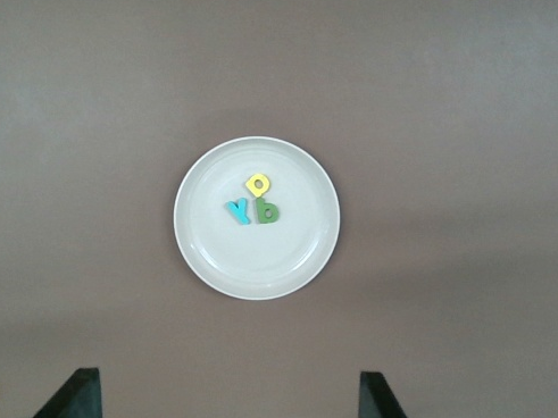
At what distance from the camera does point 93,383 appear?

Close to 14.0 centimeters.

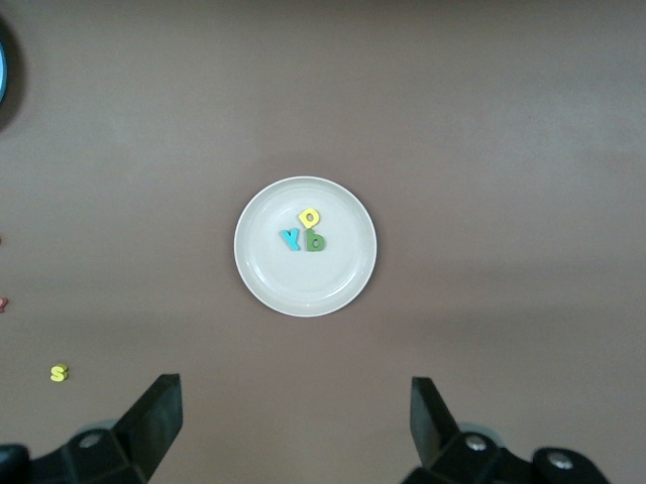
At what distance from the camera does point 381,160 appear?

Close to 55.0 centimeters.

